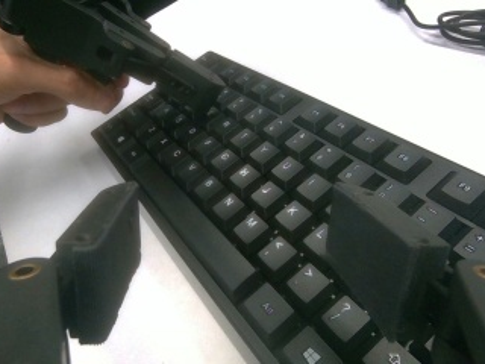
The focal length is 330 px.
- Determine the physical width of the space bar. I need it in mm. No need to be exact.
- Width-wise, the space bar comes in at 17 mm.
- From where the camera stands, is the space bar or the keyboard closer?
- Comparing the space bar and the keyboard, the smaller distance from the camera belongs to the space bar.
